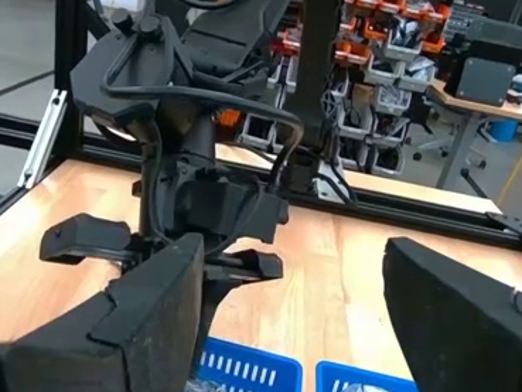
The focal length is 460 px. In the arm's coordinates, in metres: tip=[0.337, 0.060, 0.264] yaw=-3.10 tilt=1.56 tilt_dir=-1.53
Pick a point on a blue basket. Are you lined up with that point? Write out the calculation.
Blue basket: at (261, 377)
Where the gripper would land if lowered straight down: below the picture
Gap right in the picture ≈ 0.035 m
Gap up in the picture ≈ 0.178 m
Picture right, in the arm's axes = (cos(yaw), sin(yaw)) = (cos(-3.10), sin(-3.10)) = (-0.999, -0.042)
Picture up, in the arm's axes = (-sin(yaw), cos(yaw)) = (0.042, -0.999)
Move = gap right × picture right + gap up × picture up = 0.035 × (-0.999, -0.042) + 0.178 × (0.042, -0.999) = (-0.027, -0.179) m
Goal = tip + move = (0.337, 0.060) + (-0.027, -0.179) = (0.310, -0.119) m
Distance to move = √((-0.027)² + (-0.179)²) = 0.181 m
Lined up (within 0.02 m)? 0.181 ≥ 0.02, so no
